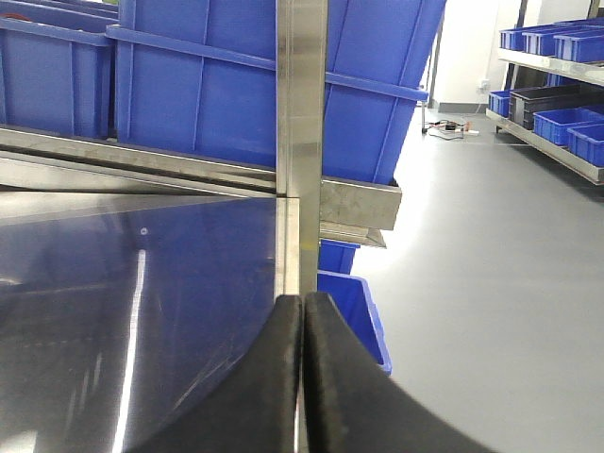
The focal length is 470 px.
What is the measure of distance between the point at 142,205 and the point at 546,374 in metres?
1.363

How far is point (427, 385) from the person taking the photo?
4.564 ft

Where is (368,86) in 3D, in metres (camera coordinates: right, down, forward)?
(0.098, -0.181, 0.676)

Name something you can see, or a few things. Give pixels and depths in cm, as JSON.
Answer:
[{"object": "table", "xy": [203, 293], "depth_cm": 43.1}]

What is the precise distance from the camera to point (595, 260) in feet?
6.828

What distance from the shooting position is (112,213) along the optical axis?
591 millimetres

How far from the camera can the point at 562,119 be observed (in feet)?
11.074

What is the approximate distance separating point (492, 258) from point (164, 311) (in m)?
1.954

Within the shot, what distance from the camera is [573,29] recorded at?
10.752 ft

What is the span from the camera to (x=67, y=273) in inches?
17.98

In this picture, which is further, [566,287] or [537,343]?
[566,287]

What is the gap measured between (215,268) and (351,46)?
1.280ft

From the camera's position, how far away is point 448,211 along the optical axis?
2550 mm

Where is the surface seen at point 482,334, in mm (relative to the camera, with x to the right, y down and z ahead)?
(623, 424, 1607)

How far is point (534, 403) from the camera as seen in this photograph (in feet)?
4.366

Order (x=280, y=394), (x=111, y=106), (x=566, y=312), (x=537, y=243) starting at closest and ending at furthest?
1. (x=280, y=394)
2. (x=111, y=106)
3. (x=566, y=312)
4. (x=537, y=243)

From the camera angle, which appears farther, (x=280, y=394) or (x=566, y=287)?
(x=566, y=287)

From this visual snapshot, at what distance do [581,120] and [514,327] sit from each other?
7.072ft
